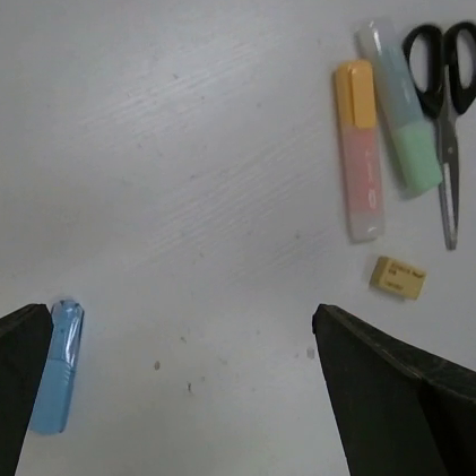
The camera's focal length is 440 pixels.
- the pink pen longest dimension: 4.6 in
- the pink pen width, estimated: 0.9 in
- the pink pen camera range: 11.2 in
